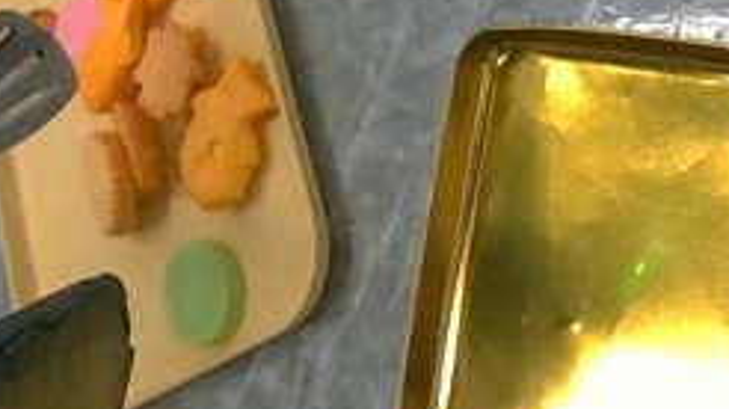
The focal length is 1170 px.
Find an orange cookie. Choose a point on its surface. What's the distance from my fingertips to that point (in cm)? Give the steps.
Where the fingertips would meet: pixel (456, 307), depth ≈ 14.9 cm
Orange cookie: pixel (108, 167), depth ≈ 50.4 cm
Ahead = object depth − fingertip depth = 50.4 − 14.9 = 35.5 cm
Right of the fingertips ≈ -16.4 cm
Down from the fingertips ≈ -1.6 cm
Total distance = √(ahead² + right² + down²) = √(35.5² + (-16.4)² + (-1.6)²) = 39.1 cm
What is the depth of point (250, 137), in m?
0.471
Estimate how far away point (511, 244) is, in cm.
39.4
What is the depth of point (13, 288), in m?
0.577
